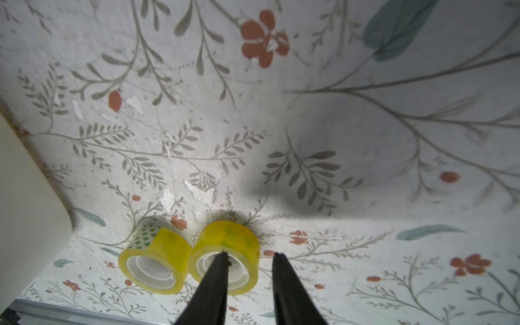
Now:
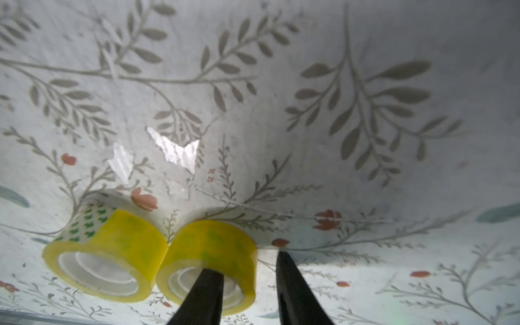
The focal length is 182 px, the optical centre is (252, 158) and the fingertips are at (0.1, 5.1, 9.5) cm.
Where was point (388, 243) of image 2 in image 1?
[343, 254]
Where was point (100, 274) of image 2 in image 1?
[149, 273]
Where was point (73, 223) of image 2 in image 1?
[136, 237]
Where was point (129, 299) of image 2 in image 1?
[168, 291]
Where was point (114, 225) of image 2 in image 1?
[160, 238]
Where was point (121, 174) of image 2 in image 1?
[166, 206]
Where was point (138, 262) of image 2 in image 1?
[175, 263]
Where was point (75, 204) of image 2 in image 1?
[134, 225]
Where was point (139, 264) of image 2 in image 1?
[176, 264]
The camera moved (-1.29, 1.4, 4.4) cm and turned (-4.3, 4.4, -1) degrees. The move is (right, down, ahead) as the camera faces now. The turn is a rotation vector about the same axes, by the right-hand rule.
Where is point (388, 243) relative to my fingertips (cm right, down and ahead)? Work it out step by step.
Match in image 1: (343, 254)
Lens distortion: small
Without the rotation = (343, 254) rotated by (4.3, -4.4, 1) degrees = (322, 236)
Shift in x = 322 - 388 = -66 px
Pixels from centre = 322 - 252 = 70 px
Depth = (focal length * move right - pixels from centre * move ahead) / shift = (182 * (-1.29) - 70 * 4.4) / (-66) = (-234.78 - 308) / (-66) = -542.78 / (-66) = 8.2 cm
Right of the camera ~ 6.2 cm
Down from the camera ~ 3.6 cm
From the fingertips = (right, down, depth) - fingertips = (6.2, 3.6, 8.2) - (0.1, 5.1, 9.5) = (6.1, -1.5, -1.3) cm
Between the fingers? no
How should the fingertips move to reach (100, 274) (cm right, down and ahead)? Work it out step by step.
Match in image 1: (149, 273)
Lens distortion: small
Without the rotation = (149, 273) rotated by (4.3, -4.4, 1) degrees = (133, 258)
Shift in x = 133 - 100 = 33 px
Pixels from centre = 133 - 252 = -119 px
Depth = (focal length * move right - pixels from centre * move ahead) / shift = (182 * (-1.29) - (-119) * 4.4) / 33 = (-234.78 - (-523.6)) / 33 = 288.82 / 33 = 8.8 cm
Right of the camera ~ -7.3 cm
Down from the camera ~ 5.2 cm
From the fingertips = (right, down, depth) - fingertips = (-7.3, 5.2, 8.8) - (0.1, 5.1, 9.5) = (-7.4, 0.1, -0.7) cm
Between the fingers? no
